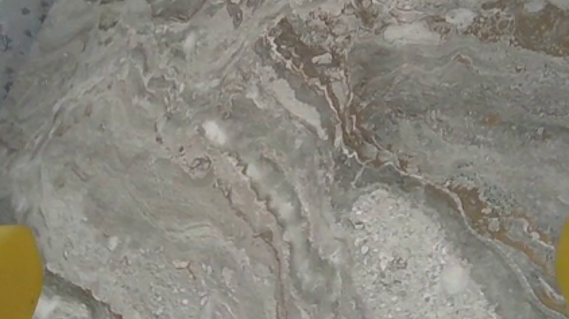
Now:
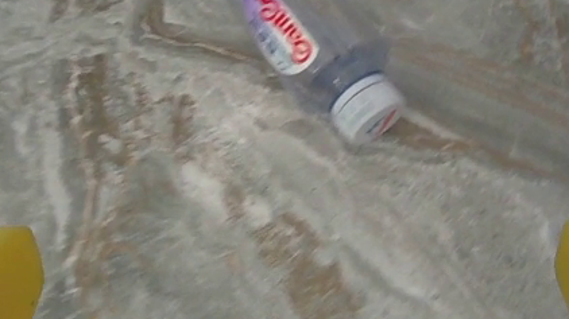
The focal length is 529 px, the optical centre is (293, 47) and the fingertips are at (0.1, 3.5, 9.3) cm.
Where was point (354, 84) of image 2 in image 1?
out of view
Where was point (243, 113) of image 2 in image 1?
out of view
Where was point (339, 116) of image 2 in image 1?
out of view
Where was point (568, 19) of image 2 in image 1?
out of view
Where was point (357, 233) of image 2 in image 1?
out of view
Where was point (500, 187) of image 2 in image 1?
out of view
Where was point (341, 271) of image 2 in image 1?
[556, 4]
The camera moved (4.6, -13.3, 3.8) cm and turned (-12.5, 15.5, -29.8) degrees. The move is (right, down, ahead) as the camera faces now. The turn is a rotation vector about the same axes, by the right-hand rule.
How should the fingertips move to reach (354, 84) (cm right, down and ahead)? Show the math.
Same point in image 1: out of view, so can't triangulate
Depth: about 24.4 cm
Right of the camera = (x - centre x) * depth / focal length = (354 - 293) * 24.4 / 529 = 2.8 cm
Down from the camera = (y - centre y) * depth / focal length = (84 - 47) * 24.4 / 529 = 1.7 cm
From the fingertips = (right, down, depth) - fingertips = (2.8, 1.7, 24.4) - (0.1, 3.5, 9.3) = (2.7, -1.8, 15.1) cm
Is that point where the fingertips would close? no
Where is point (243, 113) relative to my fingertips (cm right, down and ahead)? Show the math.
Same point in image 1: out of view, so can't triangulate
Depth: about 29.1 cm
Right of the camera = (x - centre x) * depth / focal length = (243 - 293) * 29.1 / 529 = -2.8 cm
Down from the camera = (y - centre y) * depth / focal length = (113 - 47) * 29.1 / 529 = 3.6 cm
From the fingertips = (right, down, depth) - fingertips = (-2.8, 3.6, 29.1) - (0.1, 3.5, 9.3) = (-2.9, 0.1, 19.8) cm
Is that point where the fingertips would close? no
